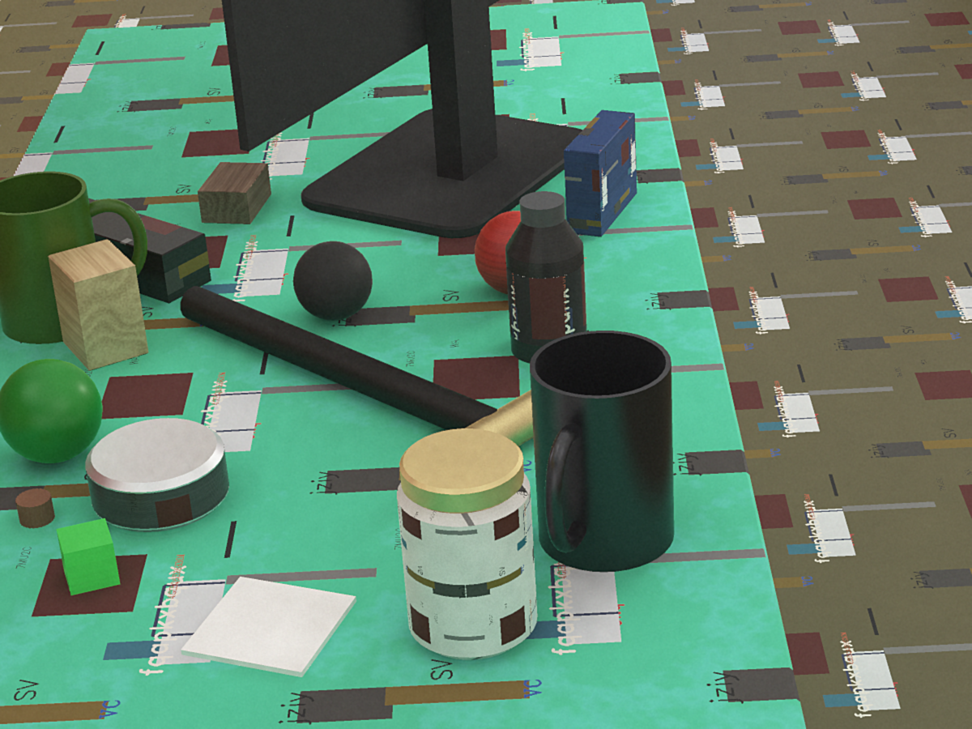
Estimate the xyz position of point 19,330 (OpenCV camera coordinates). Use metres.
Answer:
(-0.334, -0.024, 1.466)

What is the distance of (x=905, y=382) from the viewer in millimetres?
2593

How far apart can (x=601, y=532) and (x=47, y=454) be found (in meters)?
0.368

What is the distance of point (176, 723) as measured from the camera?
42.27 inches

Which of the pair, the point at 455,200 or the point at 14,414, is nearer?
the point at 14,414

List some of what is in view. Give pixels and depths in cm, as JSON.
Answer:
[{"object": "mug", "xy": [44, 240], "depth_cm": 142.9}]

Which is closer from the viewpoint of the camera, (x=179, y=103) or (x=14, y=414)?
(x=14, y=414)

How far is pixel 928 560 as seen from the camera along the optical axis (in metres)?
2.245

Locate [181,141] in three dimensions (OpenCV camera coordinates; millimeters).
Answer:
(-266, -195, 1793)

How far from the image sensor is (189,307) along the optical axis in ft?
4.806

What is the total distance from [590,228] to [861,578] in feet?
2.639

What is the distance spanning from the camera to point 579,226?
1572 mm

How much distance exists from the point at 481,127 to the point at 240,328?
33.1 cm

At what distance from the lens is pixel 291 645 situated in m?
1.122

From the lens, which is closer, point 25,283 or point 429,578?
point 429,578

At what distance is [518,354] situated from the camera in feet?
4.600

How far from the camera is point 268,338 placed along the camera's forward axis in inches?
55.60

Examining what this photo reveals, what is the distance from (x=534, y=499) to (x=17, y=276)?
0.434 meters
